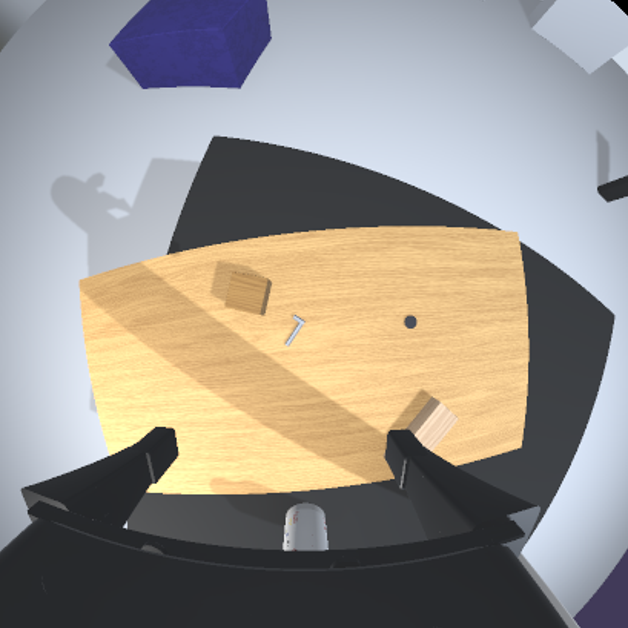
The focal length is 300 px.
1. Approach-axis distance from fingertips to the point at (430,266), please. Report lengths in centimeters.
About 27.5 cm along the axis.
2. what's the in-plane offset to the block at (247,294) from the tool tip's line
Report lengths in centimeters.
Just 5.4 cm left and 7.0 cm up.
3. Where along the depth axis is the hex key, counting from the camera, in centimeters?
Estimated at 36.9 cm.
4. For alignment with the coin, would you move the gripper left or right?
Right!
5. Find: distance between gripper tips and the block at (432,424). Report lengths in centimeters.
Estimated at 31.3 cm.
